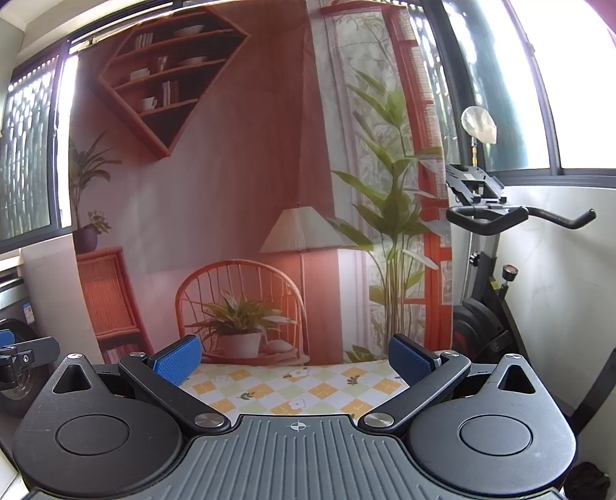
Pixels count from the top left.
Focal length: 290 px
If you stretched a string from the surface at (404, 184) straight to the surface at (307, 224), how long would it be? 33.1 cm.
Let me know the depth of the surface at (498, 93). 99.9 cm.
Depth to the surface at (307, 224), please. 82.4 cm.
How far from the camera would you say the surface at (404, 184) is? 81.7 cm.
